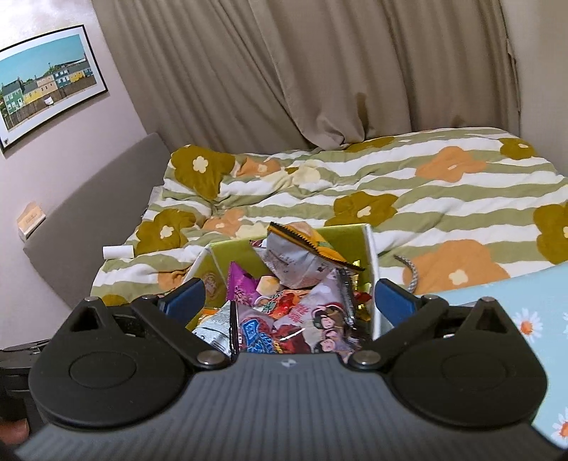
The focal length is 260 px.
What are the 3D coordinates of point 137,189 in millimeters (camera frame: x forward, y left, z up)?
(1238, 794, 165)

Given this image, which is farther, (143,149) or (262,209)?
(143,149)

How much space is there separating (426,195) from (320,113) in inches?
28.63

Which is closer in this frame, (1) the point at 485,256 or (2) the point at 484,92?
(1) the point at 485,256

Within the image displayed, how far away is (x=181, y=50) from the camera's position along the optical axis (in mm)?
1140

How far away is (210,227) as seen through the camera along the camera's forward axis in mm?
1050

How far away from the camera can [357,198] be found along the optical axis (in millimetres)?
886

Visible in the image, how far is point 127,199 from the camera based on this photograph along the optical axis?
1.164 metres

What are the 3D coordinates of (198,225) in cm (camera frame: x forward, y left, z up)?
(105.5, 36.8, -2.2)

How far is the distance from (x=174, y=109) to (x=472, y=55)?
1.665 metres

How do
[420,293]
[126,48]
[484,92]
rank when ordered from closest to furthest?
[420,293]
[484,92]
[126,48]

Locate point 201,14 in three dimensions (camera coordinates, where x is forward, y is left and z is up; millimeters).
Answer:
(997, 442, 1059)

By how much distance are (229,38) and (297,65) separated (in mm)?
393

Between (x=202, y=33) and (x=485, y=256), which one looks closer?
(x=485, y=256)

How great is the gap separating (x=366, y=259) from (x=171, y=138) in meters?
1.539

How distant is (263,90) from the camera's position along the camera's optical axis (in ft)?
4.093

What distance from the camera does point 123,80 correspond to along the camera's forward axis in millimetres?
1260

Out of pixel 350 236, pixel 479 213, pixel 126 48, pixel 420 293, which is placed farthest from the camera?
pixel 126 48

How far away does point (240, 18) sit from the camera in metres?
0.989

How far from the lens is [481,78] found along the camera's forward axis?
915 mm

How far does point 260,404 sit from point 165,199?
129.5cm

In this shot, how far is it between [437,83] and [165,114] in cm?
152.9

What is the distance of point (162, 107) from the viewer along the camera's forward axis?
1375 millimetres
